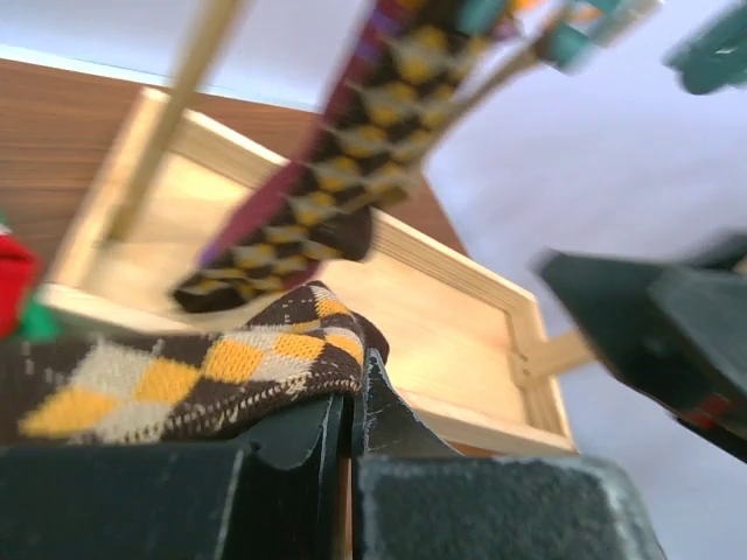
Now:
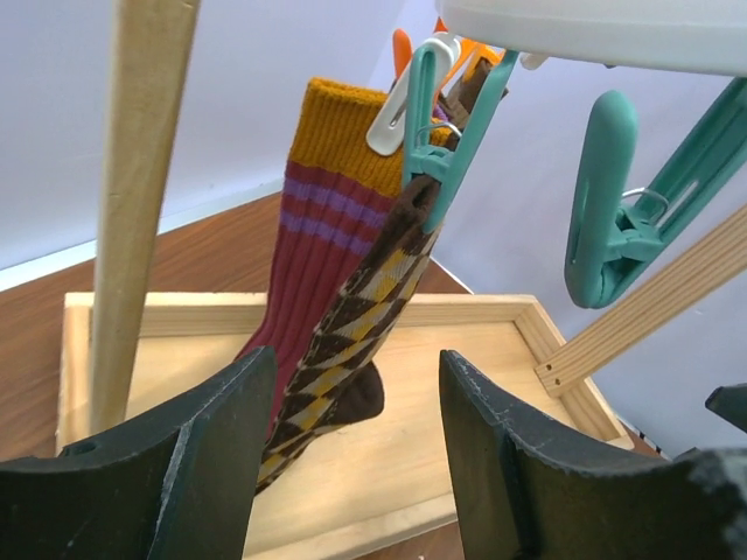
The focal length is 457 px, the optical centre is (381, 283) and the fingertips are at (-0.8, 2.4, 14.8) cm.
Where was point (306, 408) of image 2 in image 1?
[310, 196]
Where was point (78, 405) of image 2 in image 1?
[125, 162]
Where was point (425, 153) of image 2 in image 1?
out of view
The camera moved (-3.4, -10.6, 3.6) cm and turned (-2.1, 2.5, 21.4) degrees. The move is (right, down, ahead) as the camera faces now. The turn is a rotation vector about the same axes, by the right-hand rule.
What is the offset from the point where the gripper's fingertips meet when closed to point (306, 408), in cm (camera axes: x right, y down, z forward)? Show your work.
Same point in image 1: (310, 196)
Lens distortion: small
Corrected for the turn = (310, 196) rotated by (2.1, -2.5, -21.4) degrees = (259, 214)
Parallax in y = 214 − 408 = -194 px
Pixels from centre = 214 − 283 = -69 px
Depth = (focal length × move down − pixels from centre × move ahead) ÷ parallax = (457 × (-10.6) − (-69) × 3.6) ÷ (-194) = (-4844.2 − (-248.4)) ÷ (-194) = -4595.8 ÷ (-194) = 23.7 cm
Right of the camera = (x − centre x) × depth ÷ focal length = (306 − 381) × 23.7 ÷ 457 = -3.9 cm
Down from the camera = (y − centre y) × depth ÷ focal length = (408 − 283) × 23.7 ÷ 457 = 6.5 cm
Offset = (right, down, depth) − fingertips = (-3.9, 6.5, 23.7) − (-0.8, 2.4, 14.8) = (-3.1, 4.1, 8.9) cm
Between the fingers? no
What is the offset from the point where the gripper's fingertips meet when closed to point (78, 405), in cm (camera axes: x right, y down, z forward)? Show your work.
Same point in image 1: (125, 162)
Lens distortion: small
Corrected for the turn = (125, 162) rotated by (2.1, -2.5, -21.4) degrees = (66, 250)
Parallax in y = 250 − 405 = -155 px
Pixels from centre = 250 − 283 = -33 px
Depth = (focal length × move down − pixels from centre × move ahead) ÷ parallax = (457 × (-10.6) − (-33) × 3.6) ÷ (-155) = (-4844.2 − (-118.8)) ÷ (-155) = -4725.4 ÷ (-155) = 30.5 cm
Right of the camera ≈ -20.5 cm
Down from the camera ≈ 8.2 cm
Offset = (right, down, depth) − fingertips = (-20.5, 8.2, 30.5) − (-0.8, 2.4, 14.8) = (-19.7, 5.8, 15.7) cm
Between the fingers? no
